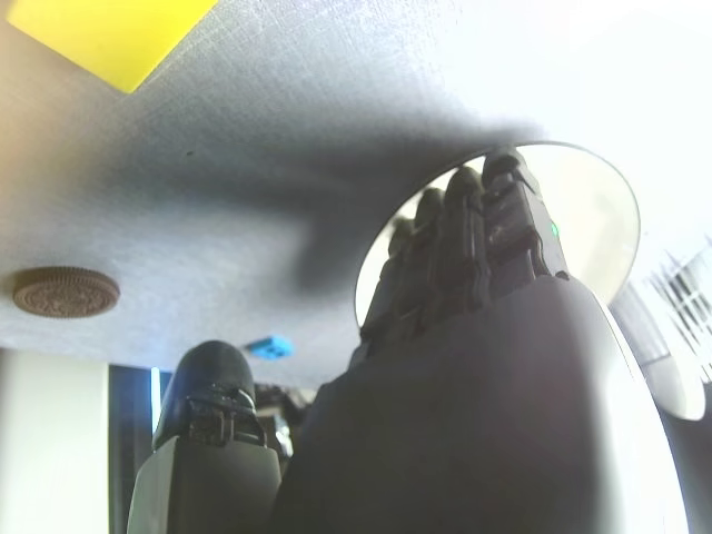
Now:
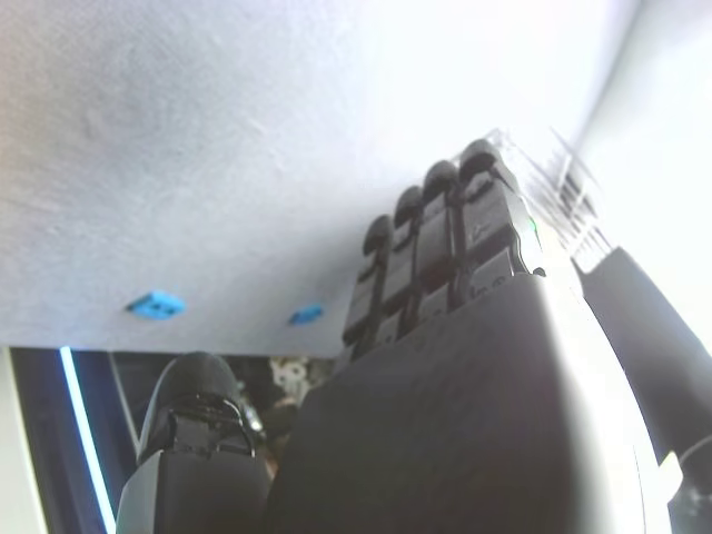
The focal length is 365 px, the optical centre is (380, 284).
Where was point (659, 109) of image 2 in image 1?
out of view
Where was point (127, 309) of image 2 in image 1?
[246, 349]
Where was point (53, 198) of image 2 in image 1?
[237, 260]
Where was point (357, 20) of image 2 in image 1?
[573, 135]
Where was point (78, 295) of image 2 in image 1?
[213, 333]
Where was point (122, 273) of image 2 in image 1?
[258, 320]
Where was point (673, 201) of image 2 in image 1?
out of view
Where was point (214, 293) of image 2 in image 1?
[321, 341]
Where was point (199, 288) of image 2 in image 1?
[311, 336]
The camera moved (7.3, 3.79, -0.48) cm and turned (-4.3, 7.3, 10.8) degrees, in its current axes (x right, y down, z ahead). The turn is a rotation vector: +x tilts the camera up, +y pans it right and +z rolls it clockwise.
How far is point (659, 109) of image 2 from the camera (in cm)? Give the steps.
Same point in image 1: out of view, so can't triangulate
Depth ≈ 40.1 cm
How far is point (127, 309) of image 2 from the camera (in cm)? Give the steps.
Same point in image 1: (246, 349)
Lens distortion: small
Corrected for the turn = (246, 349) rotated by (4.3, -7.3, -10.8) degrees = (206, 353)
Disparity in x = 206 - 127 = 79 px
Pixels from centre = 206 - 380 = -174 px
Depth = (focal length · move right - pixels from centre · move ahead) / disparity = (365 · 7.3 - (-174) · (-0.48)) / 79 = (2664.5 - 83.52) / 79 = 2580.98 / 79 = 32.7 cm
